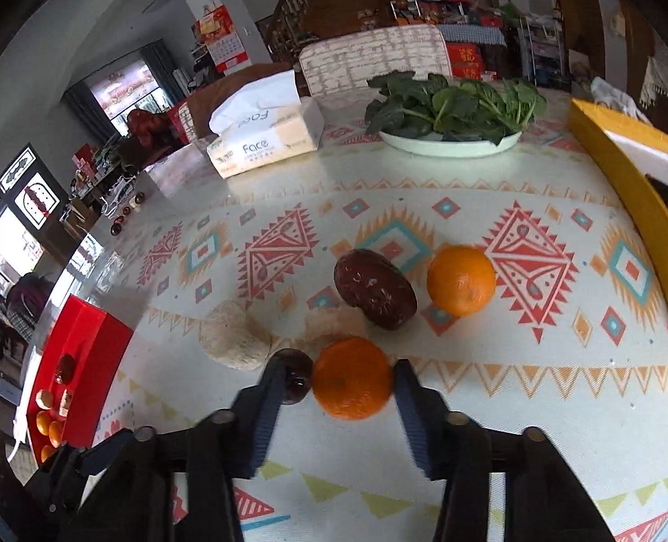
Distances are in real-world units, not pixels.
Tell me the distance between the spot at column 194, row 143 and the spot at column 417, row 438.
82.3 centimetres
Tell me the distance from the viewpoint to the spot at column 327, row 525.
8.7 centimetres
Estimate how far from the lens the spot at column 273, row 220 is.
24.2 centimetres
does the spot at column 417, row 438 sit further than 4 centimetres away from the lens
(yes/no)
yes
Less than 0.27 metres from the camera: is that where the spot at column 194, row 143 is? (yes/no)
no
